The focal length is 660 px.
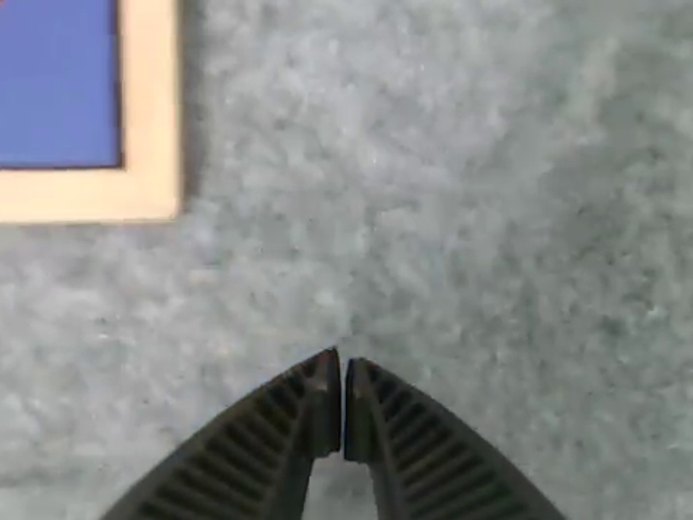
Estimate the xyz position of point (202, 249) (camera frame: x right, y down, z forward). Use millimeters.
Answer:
(-32, -2, 147)

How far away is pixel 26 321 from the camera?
14.3cm

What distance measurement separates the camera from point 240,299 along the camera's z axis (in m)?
0.147

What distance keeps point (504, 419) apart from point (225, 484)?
7.9 centimetres

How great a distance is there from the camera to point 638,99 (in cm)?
15.8

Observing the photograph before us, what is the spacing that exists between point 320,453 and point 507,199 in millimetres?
74

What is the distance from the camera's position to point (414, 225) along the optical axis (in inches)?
5.97

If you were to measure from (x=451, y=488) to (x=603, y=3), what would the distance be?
0.125 meters

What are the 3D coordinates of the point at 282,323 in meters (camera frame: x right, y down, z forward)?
(-0.014, 0.014, 0.148)

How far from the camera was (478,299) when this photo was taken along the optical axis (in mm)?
152

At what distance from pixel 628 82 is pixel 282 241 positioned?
0.092 meters

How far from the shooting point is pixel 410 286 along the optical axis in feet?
0.495

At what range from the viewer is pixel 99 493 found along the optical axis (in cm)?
14.4

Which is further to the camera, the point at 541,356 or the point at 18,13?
the point at 541,356

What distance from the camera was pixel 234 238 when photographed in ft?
0.484

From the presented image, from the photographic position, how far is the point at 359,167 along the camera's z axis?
15.1cm

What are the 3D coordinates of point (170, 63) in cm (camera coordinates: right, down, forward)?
(-3.6, -4.0, 13.6)

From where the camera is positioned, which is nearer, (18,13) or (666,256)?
(18,13)

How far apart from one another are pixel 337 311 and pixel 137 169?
0.052m
